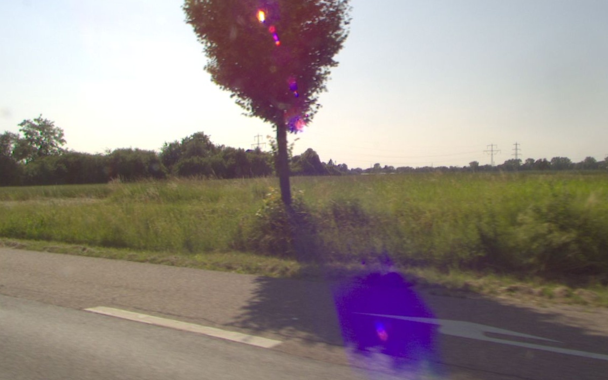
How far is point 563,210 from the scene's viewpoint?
9601 millimetres

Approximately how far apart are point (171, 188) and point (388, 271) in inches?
603

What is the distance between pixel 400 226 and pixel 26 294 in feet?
23.3

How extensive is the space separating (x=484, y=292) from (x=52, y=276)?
7.40 meters

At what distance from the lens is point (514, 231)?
9.80 meters

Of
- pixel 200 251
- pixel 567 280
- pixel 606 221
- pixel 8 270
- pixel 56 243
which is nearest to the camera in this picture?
pixel 567 280

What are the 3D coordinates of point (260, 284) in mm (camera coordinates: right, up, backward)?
(-703, -1481, -8647)

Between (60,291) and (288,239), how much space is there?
5211mm

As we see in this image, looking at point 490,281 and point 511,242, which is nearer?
point 490,281

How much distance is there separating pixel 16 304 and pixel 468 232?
25.5 ft

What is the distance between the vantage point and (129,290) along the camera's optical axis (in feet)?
27.2

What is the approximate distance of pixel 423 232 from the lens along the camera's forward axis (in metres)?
11.1

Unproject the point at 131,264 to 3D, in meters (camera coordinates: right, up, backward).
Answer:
(-3.54, -1.49, -11.15)

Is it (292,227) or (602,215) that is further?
(292,227)

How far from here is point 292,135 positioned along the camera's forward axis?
496 inches

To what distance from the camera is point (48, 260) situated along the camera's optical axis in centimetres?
1170

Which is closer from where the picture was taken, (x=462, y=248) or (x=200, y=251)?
(x=462, y=248)

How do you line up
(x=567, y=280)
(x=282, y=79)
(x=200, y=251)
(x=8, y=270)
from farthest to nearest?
(x=200, y=251)
(x=282, y=79)
(x=8, y=270)
(x=567, y=280)

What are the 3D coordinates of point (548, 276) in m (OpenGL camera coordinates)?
(4.30, -1.45, -9.09)

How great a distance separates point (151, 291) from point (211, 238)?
213 inches

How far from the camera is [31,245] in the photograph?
1426 centimetres

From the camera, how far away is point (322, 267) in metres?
10.8

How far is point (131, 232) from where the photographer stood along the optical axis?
49.8 feet
